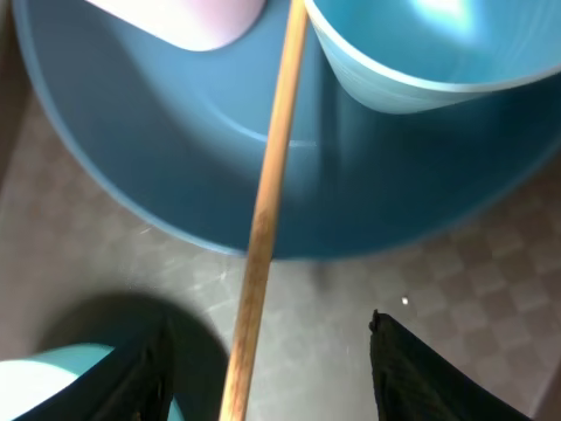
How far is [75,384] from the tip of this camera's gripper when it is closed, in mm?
44

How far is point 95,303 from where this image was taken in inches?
7.45

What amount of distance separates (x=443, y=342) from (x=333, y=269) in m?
0.056

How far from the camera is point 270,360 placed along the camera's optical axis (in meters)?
0.178

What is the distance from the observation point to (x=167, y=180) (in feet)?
0.480

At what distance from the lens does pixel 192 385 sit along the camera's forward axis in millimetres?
184

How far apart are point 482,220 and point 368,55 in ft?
0.277

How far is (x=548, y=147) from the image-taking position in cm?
11.1

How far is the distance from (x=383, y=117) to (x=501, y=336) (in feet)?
0.343

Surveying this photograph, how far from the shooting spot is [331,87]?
0.163 meters

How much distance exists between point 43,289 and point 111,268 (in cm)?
4.2

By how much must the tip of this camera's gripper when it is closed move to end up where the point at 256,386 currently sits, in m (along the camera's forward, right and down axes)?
(0.085, -0.007, 0.049)

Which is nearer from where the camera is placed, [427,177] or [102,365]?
[102,365]

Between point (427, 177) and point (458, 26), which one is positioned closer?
point (427, 177)

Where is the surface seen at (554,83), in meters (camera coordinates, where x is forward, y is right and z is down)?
(0.120, 0.085, -0.039)

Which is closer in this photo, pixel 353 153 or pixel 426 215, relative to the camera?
pixel 426 215

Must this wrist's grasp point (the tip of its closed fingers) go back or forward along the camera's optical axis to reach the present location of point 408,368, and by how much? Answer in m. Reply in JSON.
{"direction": "back", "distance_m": 0.025}

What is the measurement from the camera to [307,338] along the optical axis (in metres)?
0.175

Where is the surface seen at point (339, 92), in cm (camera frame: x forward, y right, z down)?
(16.3, 2.5, -5.0)

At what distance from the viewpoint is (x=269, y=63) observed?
167 millimetres

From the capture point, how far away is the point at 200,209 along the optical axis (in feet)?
0.465

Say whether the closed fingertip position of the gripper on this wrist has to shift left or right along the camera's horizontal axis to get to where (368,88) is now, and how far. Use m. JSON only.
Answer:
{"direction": "right", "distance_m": 0.030}

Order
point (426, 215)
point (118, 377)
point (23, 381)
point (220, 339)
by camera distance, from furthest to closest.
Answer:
point (220, 339)
point (23, 381)
point (426, 215)
point (118, 377)

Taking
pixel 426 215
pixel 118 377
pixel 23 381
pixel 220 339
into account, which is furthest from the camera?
pixel 220 339

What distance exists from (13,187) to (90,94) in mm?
88

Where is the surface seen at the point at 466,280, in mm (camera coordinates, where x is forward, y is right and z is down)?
(164, 79, 29)

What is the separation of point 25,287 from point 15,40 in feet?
0.409
